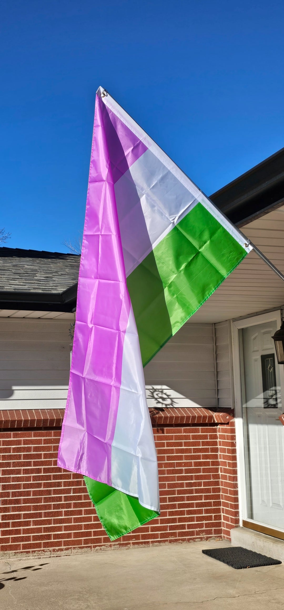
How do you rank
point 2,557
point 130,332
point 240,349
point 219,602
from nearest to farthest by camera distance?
point 130,332, point 219,602, point 2,557, point 240,349

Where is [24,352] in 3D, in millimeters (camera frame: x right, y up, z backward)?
(-1573, -633, -7297)

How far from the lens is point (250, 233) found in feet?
13.3

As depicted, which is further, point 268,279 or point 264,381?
point 264,381

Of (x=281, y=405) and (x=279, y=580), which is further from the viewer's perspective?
(x=281, y=405)

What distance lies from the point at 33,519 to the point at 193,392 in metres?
2.86

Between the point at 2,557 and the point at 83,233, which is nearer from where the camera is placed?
the point at 83,233

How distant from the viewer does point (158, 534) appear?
24.6ft

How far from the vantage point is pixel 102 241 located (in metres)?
3.03

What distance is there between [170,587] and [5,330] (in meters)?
3.68

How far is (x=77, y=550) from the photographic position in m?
7.06

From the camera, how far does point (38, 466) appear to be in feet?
23.2

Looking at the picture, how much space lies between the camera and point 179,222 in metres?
2.98

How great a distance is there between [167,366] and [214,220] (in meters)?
5.38

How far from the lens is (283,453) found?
6.93 m

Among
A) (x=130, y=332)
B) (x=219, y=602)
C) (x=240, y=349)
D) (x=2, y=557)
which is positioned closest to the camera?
(x=130, y=332)

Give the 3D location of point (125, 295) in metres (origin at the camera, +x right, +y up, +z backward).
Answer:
(-0.09, 0.05, -2.85)

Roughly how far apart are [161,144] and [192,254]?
71 centimetres

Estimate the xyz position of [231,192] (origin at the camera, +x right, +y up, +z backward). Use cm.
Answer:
(58, 73, -356)

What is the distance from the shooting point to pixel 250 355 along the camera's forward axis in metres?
7.76

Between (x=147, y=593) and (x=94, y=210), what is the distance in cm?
423

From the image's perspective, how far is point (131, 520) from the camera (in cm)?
274

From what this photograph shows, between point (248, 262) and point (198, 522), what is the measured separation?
4.59 meters
